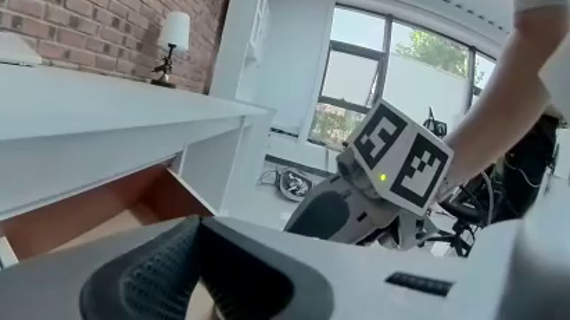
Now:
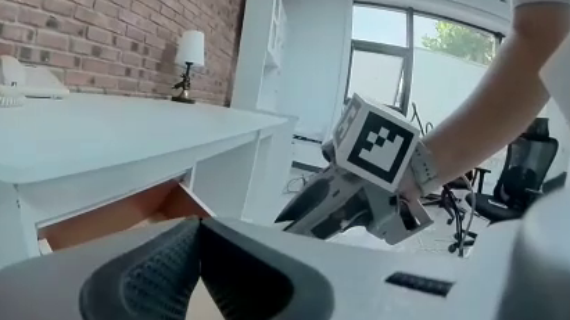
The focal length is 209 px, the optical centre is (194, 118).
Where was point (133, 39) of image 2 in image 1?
[115, 14]
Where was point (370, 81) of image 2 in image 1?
[346, 81]
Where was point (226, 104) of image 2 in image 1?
[205, 92]
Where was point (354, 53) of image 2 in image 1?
[331, 53]
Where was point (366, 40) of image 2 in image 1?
[345, 42]
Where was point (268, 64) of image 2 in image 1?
[249, 56]
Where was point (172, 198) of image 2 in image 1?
[159, 188]
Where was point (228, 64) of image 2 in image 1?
[209, 52]
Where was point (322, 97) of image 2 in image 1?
[297, 93]
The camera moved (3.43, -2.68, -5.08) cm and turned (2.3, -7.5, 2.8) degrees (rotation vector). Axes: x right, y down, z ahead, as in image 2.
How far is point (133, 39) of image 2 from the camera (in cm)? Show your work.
Same point in image 1: (115, 14)
Lens distortion: too large to triangulate
Depth by eye ≈ 89.0 cm
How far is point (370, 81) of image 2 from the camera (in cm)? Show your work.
Same point in image 1: (346, 81)
Lens distortion: too large to triangulate
Depth by eye ≈ 245.7 cm
